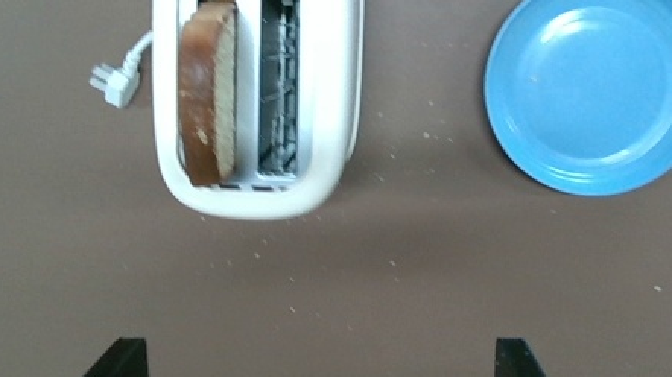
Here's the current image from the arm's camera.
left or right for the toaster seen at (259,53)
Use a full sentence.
With respect to the fingers, the toaster seen at (259,53) is located on the left.
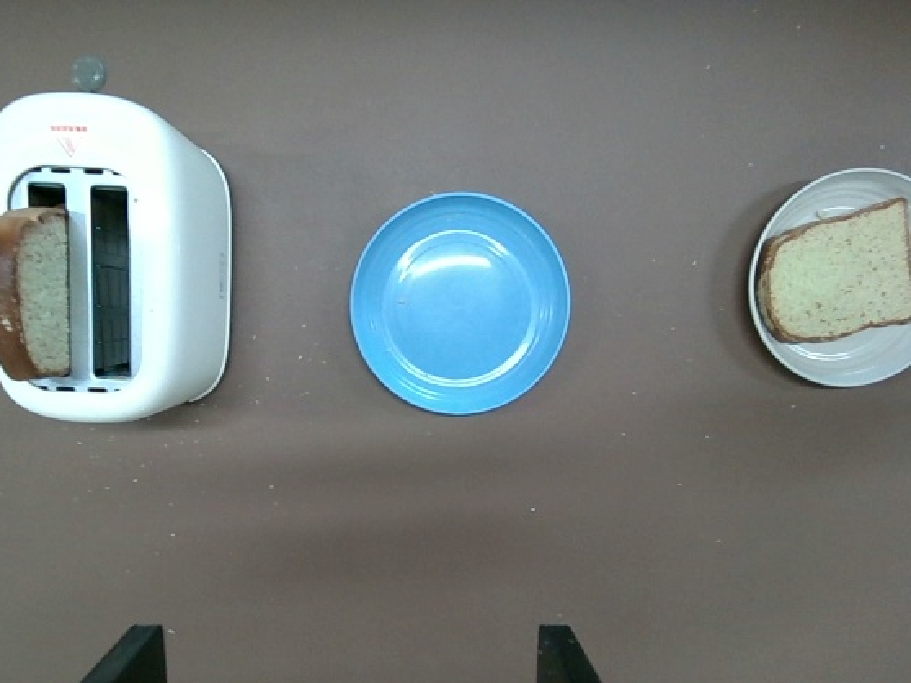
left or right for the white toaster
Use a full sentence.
With respect to the fingers, the white toaster is located on the left.
